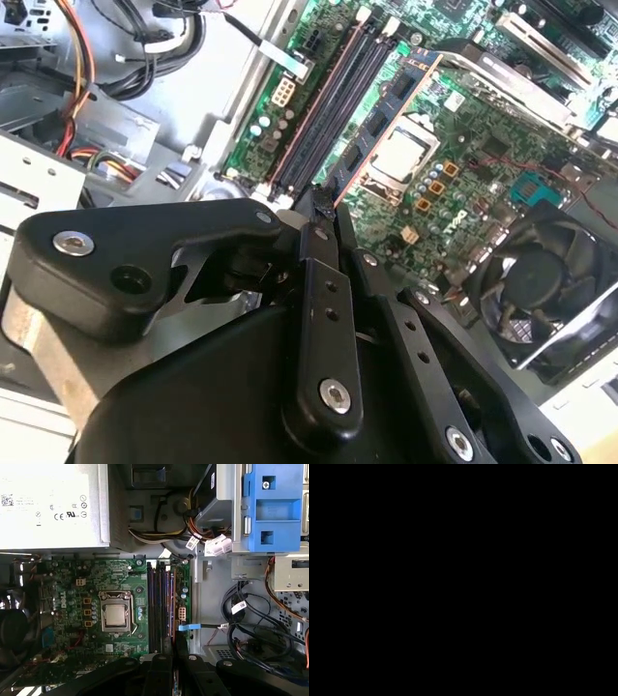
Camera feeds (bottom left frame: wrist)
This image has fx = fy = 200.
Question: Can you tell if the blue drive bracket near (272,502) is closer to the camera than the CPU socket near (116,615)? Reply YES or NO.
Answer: YES

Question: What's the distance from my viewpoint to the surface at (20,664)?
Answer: ~23.9 cm

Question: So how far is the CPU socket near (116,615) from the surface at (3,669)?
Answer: ~15.3 cm

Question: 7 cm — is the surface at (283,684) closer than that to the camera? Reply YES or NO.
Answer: NO

